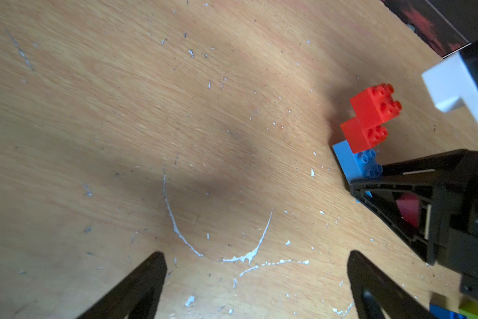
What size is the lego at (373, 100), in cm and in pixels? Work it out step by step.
Actual span ~ 3.2 cm
Edge pixels: (367, 88), (384, 122)
Apparent span = sqrt((384 - 367)**2 + (122 - 88)**2) = 38 px
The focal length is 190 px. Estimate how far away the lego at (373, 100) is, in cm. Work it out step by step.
Distance = focal length * actual span / apparent span = 190 * 3.2 / 38 = 16.0 cm
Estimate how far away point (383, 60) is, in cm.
30.2
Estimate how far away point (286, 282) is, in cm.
16.4
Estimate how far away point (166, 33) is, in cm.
17.4
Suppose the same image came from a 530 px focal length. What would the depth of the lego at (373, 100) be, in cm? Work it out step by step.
Distance = focal length * actual span / apparent span = 530 * 3.2 / 38 = 44.6 cm
